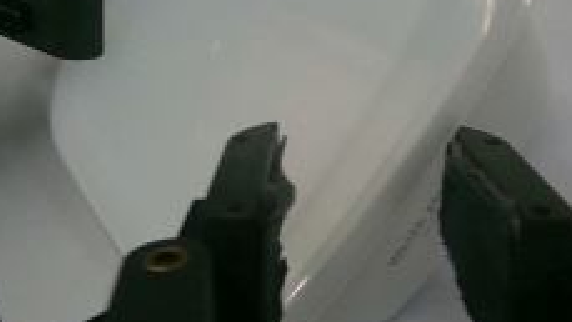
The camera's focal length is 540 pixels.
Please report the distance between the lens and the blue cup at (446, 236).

I'd need a view that shows the blue cup, and this one doesn't.

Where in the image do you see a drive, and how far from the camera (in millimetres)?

I can't spot any drive.

